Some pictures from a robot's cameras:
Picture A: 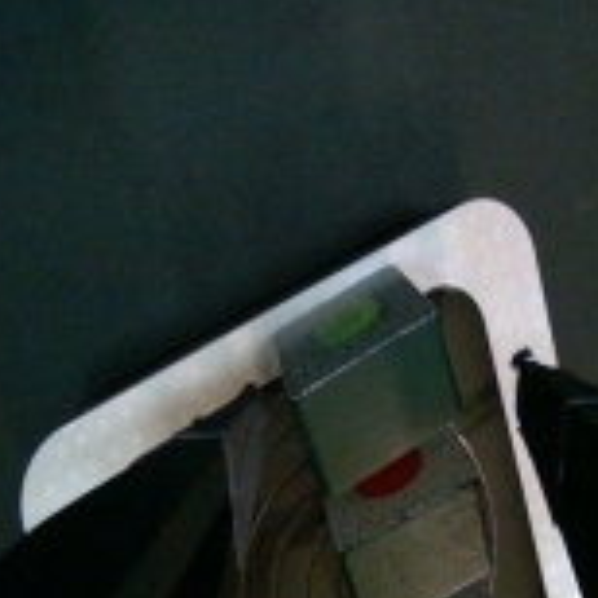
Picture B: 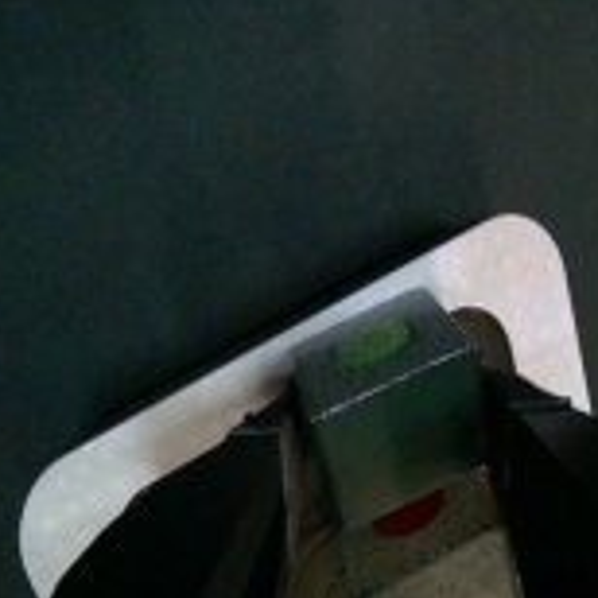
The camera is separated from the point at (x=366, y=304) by 16.2 cm.
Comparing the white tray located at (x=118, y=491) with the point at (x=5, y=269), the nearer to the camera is the white tray located at (x=118, y=491).
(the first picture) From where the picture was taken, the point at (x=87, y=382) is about 20.7 cm away.
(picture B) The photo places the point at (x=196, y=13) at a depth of 18.1 cm.
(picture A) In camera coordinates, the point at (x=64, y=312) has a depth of 20.3 cm.
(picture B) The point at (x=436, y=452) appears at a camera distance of 13.3 cm.
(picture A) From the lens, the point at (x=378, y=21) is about 19.8 cm away.
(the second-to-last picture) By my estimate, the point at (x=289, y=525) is 18.5 cm from the camera.
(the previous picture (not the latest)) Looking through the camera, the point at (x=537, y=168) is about 21.3 cm away.
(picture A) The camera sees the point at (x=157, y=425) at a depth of 17.1 cm.
